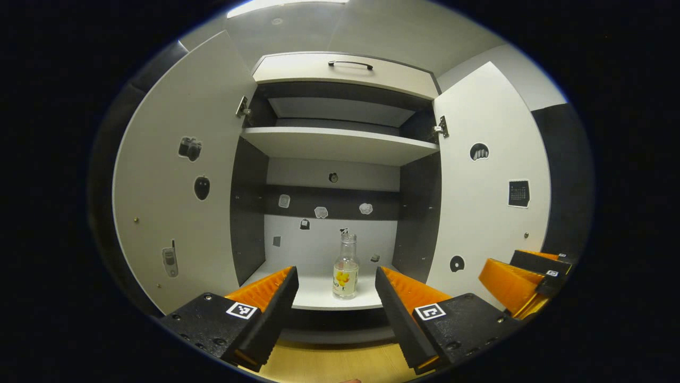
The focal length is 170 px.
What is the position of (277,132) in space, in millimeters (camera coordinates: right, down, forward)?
(-132, -149, 325)

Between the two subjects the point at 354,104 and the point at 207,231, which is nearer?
the point at 207,231

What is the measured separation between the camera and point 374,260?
574mm

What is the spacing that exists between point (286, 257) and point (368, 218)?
34.2 cm

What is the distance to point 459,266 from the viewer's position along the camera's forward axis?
23.6 cm

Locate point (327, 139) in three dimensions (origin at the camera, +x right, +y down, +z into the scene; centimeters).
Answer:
(-2.7, -14.1, 36.9)

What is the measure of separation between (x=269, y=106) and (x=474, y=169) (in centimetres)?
57.3

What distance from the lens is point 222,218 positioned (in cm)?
26.0

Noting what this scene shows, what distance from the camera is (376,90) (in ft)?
1.122

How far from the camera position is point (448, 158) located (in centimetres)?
31.4

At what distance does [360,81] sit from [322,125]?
0.945ft

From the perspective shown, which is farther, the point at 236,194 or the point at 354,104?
the point at 354,104

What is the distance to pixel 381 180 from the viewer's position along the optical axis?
0.587m

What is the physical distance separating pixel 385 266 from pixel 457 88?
2.189ft

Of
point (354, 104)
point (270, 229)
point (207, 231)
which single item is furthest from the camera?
point (270, 229)

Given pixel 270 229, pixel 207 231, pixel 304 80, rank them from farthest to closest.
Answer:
pixel 270 229 → pixel 304 80 → pixel 207 231

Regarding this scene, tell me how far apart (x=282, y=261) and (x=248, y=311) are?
56.9 cm

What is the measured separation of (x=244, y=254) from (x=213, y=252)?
6.89 inches

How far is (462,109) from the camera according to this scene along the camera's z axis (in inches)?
9.53

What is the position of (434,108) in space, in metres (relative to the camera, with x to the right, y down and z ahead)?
(0.248, -0.253, 0.340)

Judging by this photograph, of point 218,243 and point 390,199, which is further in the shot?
point 390,199

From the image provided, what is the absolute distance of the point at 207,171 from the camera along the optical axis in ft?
0.679

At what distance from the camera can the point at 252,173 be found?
0.429 m
